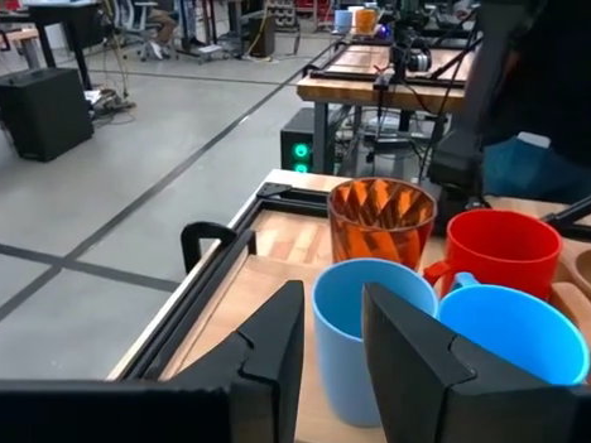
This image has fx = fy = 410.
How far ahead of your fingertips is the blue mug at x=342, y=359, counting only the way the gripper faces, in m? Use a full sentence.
Measured along the approach axis, the fingertips are short of the blue mug at x=342, y=359 by 0.109 m.
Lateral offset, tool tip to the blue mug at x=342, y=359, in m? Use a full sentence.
The TCP must translate sideways to align with the blue mug at x=342, y=359, by 0.014 m right.
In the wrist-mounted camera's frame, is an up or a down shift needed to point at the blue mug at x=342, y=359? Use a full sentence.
In the gripper's camera frame, the direction toward the blue mug at x=342, y=359 is down.
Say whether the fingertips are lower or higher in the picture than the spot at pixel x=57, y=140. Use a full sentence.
The fingertips are lower in the picture.
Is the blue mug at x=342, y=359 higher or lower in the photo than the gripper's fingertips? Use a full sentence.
In the photo, the blue mug at x=342, y=359 appears lower than the gripper's fingertips.
